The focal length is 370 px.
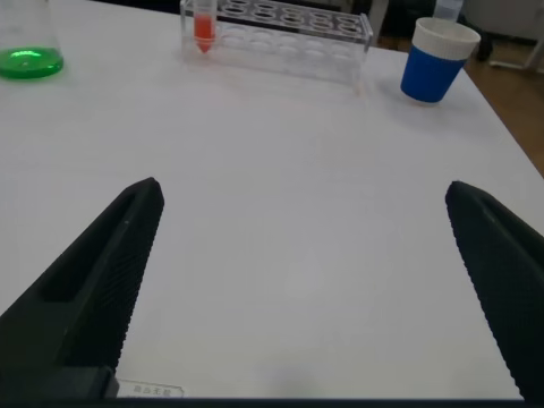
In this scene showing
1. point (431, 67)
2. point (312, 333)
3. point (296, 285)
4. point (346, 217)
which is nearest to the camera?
point (312, 333)

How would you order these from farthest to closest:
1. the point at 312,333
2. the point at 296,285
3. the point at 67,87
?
the point at 67,87 > the point at 296,285 > the point at 312,333

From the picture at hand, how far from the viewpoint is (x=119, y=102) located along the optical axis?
40.6cm

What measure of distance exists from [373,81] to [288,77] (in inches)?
4.98

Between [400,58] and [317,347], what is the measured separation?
528 mm

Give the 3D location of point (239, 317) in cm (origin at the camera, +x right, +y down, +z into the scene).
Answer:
(-2.1, 7.5, 24.3)

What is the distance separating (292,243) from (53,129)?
0.846ft

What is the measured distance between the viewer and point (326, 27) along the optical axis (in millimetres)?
491

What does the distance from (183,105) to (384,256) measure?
274 millimetres

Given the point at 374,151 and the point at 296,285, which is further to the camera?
the point at 374,151

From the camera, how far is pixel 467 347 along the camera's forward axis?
24.9 centimetres

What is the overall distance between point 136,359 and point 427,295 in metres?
0.208

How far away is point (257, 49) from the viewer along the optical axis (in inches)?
19.71

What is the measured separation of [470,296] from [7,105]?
0.466m

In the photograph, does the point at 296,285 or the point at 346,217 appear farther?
the point at 346,217

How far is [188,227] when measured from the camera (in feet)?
0.962

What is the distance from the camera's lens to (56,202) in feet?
0.963

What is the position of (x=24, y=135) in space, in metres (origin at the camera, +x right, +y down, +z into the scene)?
(-0.232, -0.064, 0.346)

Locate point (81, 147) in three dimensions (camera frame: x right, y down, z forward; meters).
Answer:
(-0.178, -0.052, 0.343)

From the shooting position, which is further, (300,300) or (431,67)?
(431,67)

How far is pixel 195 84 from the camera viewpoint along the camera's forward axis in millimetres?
457

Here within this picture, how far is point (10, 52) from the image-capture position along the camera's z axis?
0.391 meters

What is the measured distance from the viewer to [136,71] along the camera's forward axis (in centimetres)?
45.8
